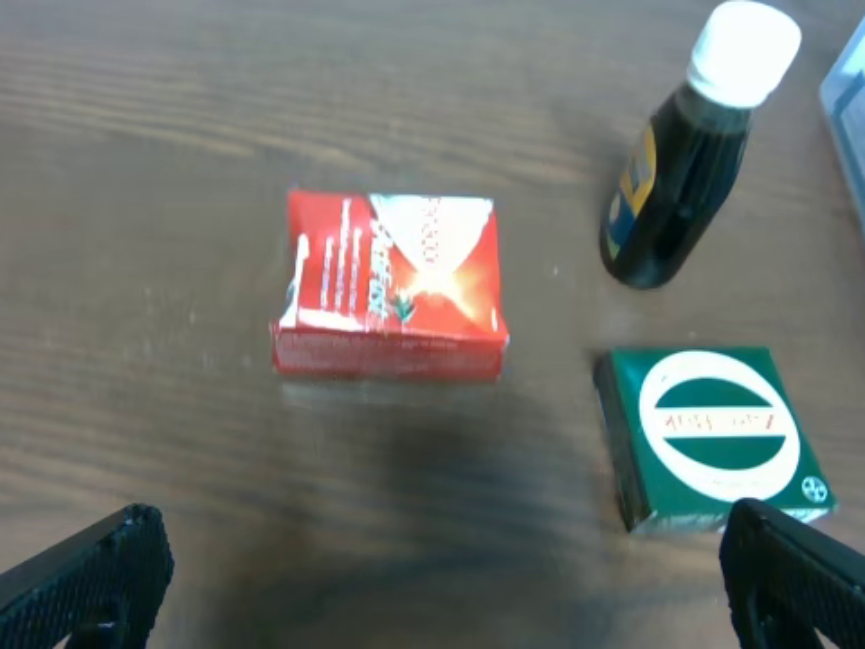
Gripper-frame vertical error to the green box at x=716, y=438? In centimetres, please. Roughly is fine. down 5
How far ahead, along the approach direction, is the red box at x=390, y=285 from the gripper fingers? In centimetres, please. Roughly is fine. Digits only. 13
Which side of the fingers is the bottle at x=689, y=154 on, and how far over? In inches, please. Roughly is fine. right 4
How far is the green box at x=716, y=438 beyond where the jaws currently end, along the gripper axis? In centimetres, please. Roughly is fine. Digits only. 9
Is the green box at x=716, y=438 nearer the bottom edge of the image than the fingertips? no
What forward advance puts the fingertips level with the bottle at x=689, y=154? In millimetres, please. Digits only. 150
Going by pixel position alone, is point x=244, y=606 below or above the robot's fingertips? below
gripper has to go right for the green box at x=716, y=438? yes
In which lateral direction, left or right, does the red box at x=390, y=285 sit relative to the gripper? left
